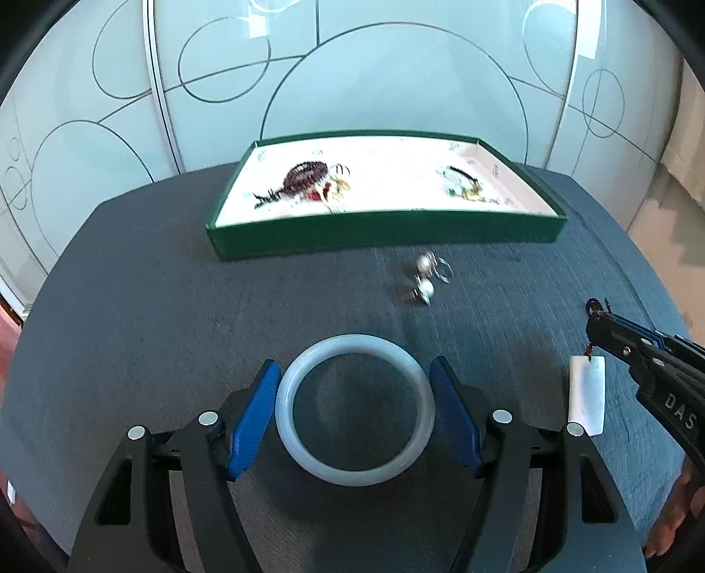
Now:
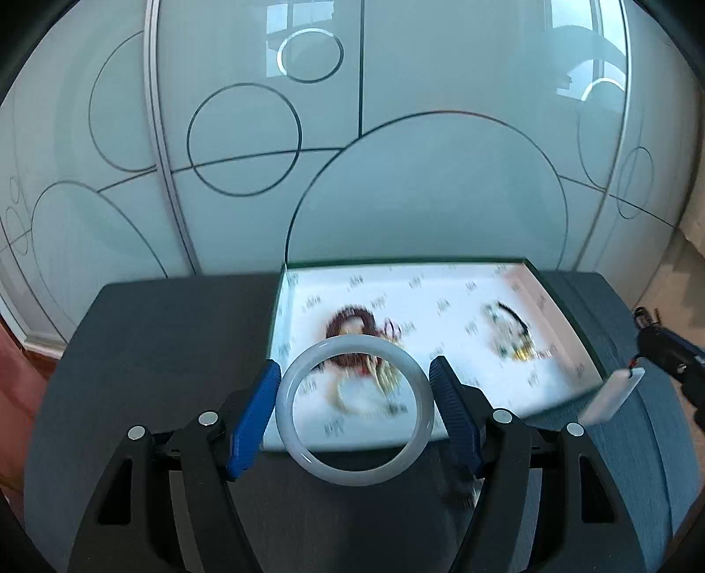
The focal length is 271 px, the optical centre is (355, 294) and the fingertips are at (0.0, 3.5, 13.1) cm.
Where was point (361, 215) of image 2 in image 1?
[323, 107]
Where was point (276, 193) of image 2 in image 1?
[250, 96]
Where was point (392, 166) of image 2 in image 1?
[348, 66]
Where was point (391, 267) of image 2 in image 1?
[347, 138]
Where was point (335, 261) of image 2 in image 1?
[298, 135]
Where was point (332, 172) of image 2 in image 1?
[297, 74]
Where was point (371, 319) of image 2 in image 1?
[324, 166]
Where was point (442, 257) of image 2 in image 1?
[395, 131]
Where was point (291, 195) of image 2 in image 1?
[263, 97]
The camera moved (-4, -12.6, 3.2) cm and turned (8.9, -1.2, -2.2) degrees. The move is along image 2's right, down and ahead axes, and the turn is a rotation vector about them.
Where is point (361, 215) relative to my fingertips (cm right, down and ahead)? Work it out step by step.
Same point in image 1: (323, 107)
Lens distortion: too large to triangulate
Depth ≈ 34.8 cm
Right of the camera ≈ 0.9 cm
Down from the camera ≈ -10.4 cm
From the fingertips = (right, down, depth) − fingertips = (0.9, -10.4, 34.8) − (0.0, 3.5, 13.1) = (0.9, -13.9, 21.7) cm
Between the fingers? no
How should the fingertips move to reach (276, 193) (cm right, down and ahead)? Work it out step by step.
Same point in image 1: (250, 96)
Lens distortion: too large to triangulate
Depth ≈ 31.6 cm
Right of the camera ≈ -10.0 cm
Down from the camera ≈ -12.8 cm
From the fingertips = (right, down, depth) − fingertips = (-10.0, -12.8, 31.6) − (0.0, 3.5, 13.1) = (-10.0, -16.3, 18.5) cm
Between the fingers? no
